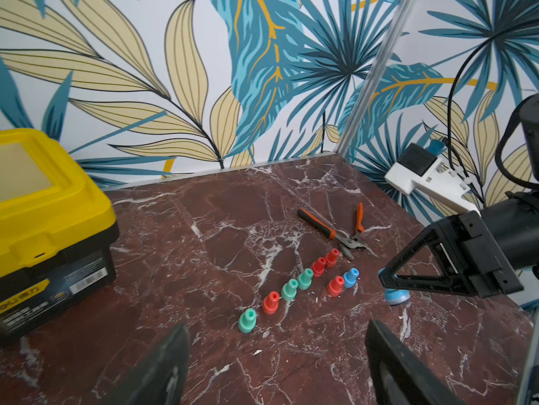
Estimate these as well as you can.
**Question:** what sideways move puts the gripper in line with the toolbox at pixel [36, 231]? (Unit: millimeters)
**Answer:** left 240 mm

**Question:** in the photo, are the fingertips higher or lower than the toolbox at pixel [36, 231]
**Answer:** lower

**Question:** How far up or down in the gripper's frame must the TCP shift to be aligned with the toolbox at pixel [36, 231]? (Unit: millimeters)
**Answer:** down 38 mm

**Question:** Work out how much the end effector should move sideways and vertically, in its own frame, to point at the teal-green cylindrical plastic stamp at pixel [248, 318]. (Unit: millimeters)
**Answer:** left 45 mm, down 211 mm

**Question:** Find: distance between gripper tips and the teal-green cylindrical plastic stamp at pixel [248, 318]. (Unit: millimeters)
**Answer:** 272 mm

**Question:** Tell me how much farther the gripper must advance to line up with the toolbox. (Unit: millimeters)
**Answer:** 126 mm

